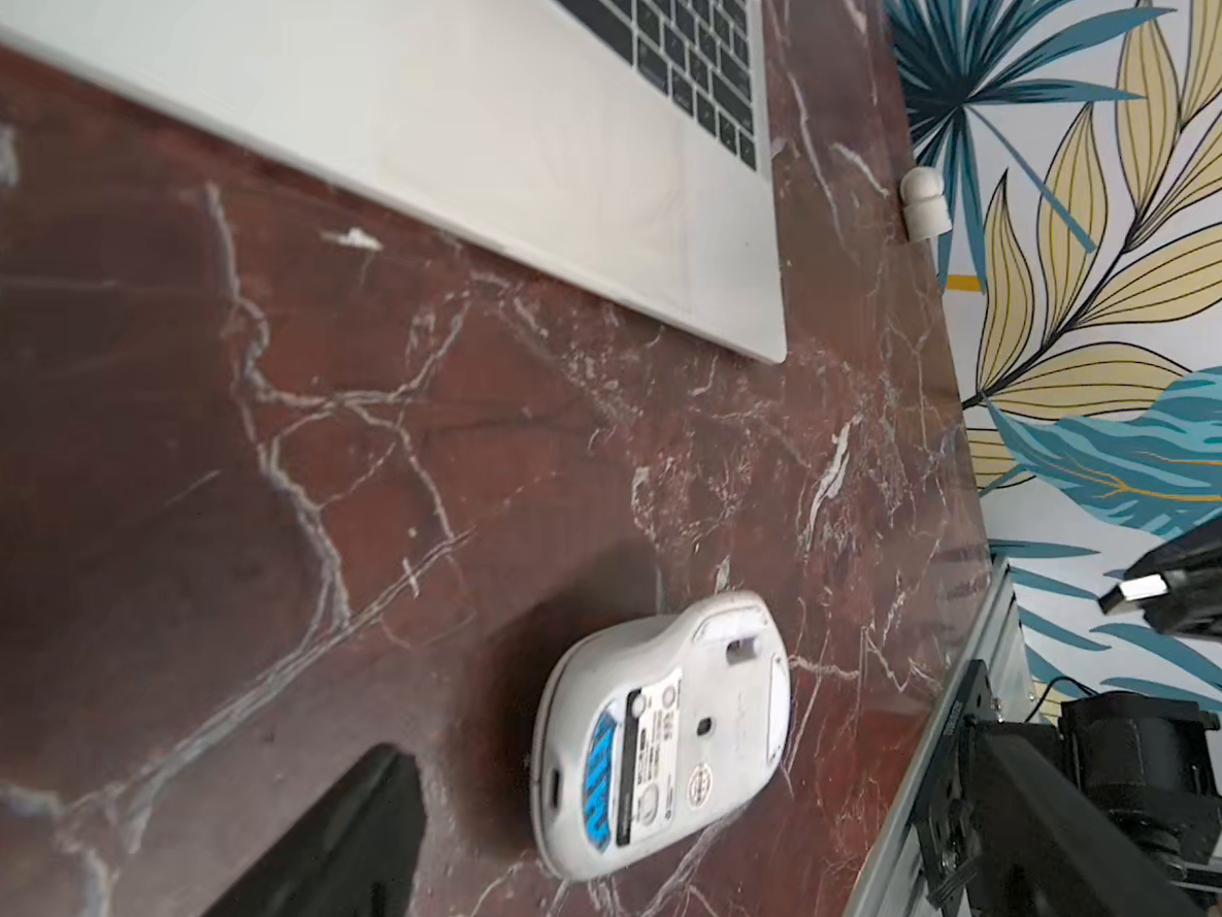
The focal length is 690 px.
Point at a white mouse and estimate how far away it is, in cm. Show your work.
Pixel: (665, 711)
Endpoints: (623, 624), (687, 835)
Size in pixels = √((687 - 623)² + (835 - 624)²) = 220 px
True size ≈ 6.1 cm
Depth = focal length × true size / size in pixels = 690 × 6.1 / 220 = 19.1 cm
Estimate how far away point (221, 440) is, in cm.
14.1
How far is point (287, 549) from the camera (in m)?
0.148
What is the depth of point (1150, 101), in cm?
65.8
